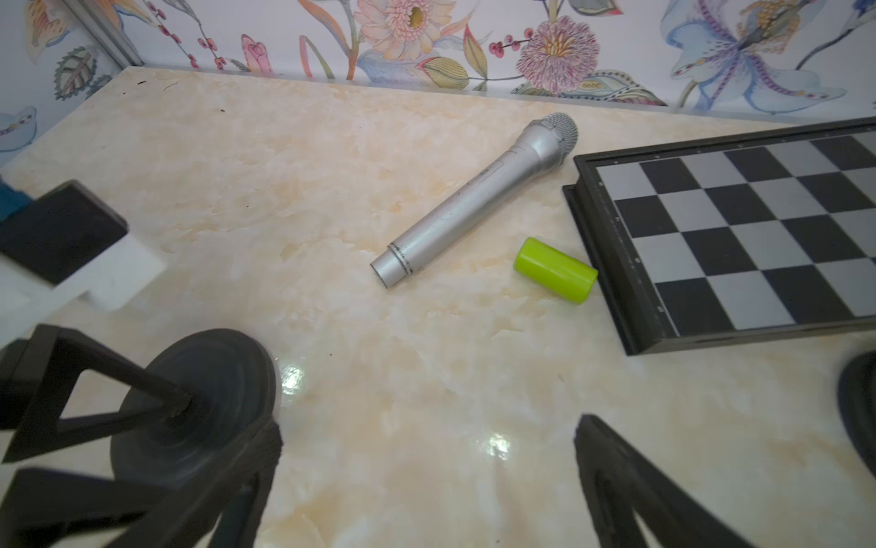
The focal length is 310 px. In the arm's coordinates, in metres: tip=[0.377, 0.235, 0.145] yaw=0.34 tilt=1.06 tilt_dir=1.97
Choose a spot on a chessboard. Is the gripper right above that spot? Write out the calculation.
Chessboard: pixel (728, 229)
Going straight down, the gripper lands at: (449, 463)
Error right in the image ≈ 0.228 m
Error up in the image ≈ 0.147 m
Image right, in the arm's axes = (cos(yaw), sin(yaw)) = (cos(0.34), sin(0.34)) = (0.943, 0.333)
Image up, in the arm's axes = (-sin(yaw), cos(yaw)) = (-0.333, 0.943)
Move = error right × image right + error up × image up = 0.228 × (0.943, 0.333) + 0.147 × (-0.333, 0.943) = (0.166, 0.215) m
New position = tip + move = (0.377, 0.235) + (0.166, 0.215) = (0.543, 0.450) m
Length of the move = √(0.166² + 0.215²) = 0.272 m
Lined up (within 0.02 m)? 0.272 ≥ 0.02, so no
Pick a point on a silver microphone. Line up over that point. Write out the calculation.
Silver microphone: pixel (543, 147)
Going straight down, the gripper lands at: (449, 463)
Error right in the image ≈ 0.100 m
Error up in the image ≈ 0.241 m
Image right, in the arm's axes = (cos(yaw), sin(yaw)) = (cos(0.34), sin(0.34)) = (0.943, 0.333)
Image up, in the arm's axes = (-sin(yaw), cos(yaw)) = (-0.333, 0.943)
Move = error right × image right + error up × image up = 0.100 × (0.943, 0.333) + 0.241 × (-0.333, 0.943) = (0.014, 0.261) m
New position = tip + move = (0.377, 0.235) + (0.014, 0.261) = (0.391, 0.496) m
Length of the move = √(0.014² + 0.261²) = 0.261 m
Already lined up (within 0.02 m)? 0.261 ≥ 0.02, so no
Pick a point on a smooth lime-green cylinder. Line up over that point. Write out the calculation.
Smooth lime-green cylinder: pixel (549, 267)
Going straight down, the gripper lands at: (449, 463)
Error right in the image ≈ 0.086 m
Error up in the image ≈ 0.127 m
Image right, in the arm's axes = (cos(yaw), sin(yaw)) = (cos(0.34), sin(0.34)) = (0.943, 0.333)
Image up, in the arm's axes = (-sin(yaw), cos(yaw)) = (-0.333, 0.943)
Move = error right × image right + error up × image up = 0.086 × (0.943, 0.333) + 0.127 × (-0.333, 0.943) = (0.039, 0.148) m
New position = tip + move = (0.377, 0.235) + (0.039, 0.148) = (0.416, 0.383) m
Length of the move = √(0.039² + 0.148²) = 0.153 m
Already lined up (within 0.02 m)? 0.153 ≥ 0.02, so no
